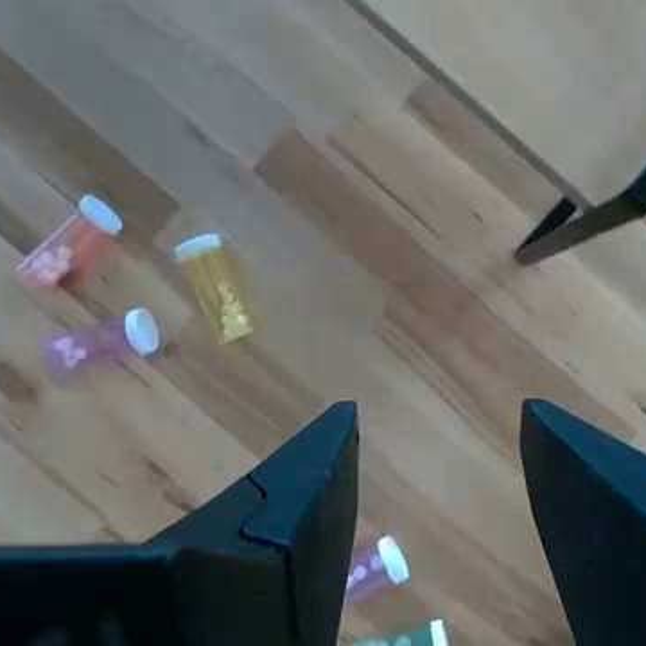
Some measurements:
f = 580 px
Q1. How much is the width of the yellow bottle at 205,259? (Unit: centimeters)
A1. The yellow bottle at 205,259: about 2.9 cm.

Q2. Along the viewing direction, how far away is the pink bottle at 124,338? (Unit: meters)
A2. Close to 0.358 m.

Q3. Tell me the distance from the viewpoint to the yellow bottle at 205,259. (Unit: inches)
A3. The depth is 14.1 in.

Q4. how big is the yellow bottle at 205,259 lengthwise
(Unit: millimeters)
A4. close to 66 mm

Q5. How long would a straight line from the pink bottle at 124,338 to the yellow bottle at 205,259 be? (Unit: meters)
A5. Just about 0.070 m.

